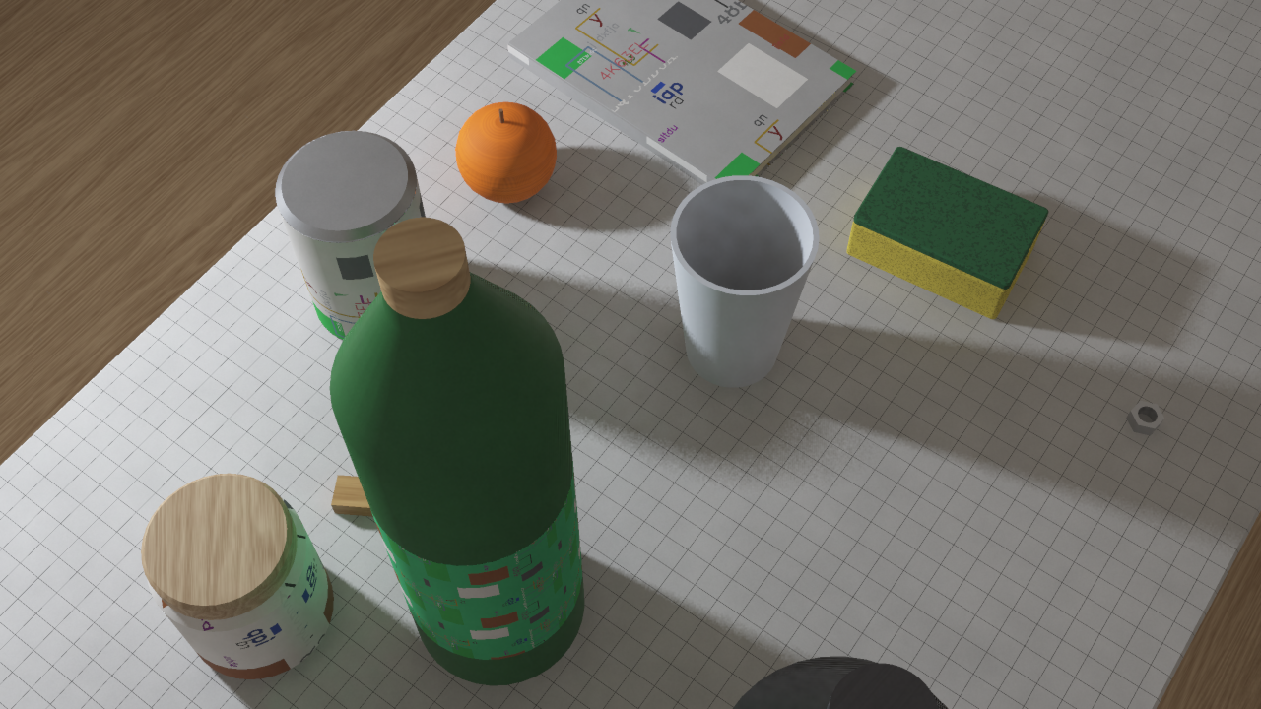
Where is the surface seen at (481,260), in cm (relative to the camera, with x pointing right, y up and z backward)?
(-9.0, 5.7, -82.8)

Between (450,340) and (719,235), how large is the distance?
311 mm

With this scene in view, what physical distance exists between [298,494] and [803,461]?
276mm

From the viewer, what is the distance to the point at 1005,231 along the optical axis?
791 mm

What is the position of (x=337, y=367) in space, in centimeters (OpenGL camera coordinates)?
(-10.8, -0.5, -51.0)

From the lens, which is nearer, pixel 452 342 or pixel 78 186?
pixel 452 342

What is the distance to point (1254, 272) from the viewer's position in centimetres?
82.2

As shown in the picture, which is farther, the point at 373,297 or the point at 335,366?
the point at 373,297

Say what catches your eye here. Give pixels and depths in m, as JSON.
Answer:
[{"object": "book", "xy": [687, 78], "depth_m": 0.887}, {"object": "can", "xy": [345, 217], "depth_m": 0.708}]

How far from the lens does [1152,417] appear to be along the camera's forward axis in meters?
0.768

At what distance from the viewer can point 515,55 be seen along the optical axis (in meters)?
0.906

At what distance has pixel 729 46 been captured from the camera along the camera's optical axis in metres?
0.901

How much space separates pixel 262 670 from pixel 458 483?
0.245 metres

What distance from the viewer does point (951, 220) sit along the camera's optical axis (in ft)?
2.610

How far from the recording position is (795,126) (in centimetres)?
86.5

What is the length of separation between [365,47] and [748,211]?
1428 mm

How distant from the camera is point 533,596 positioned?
61.0cm

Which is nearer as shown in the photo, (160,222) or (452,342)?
(452,342)
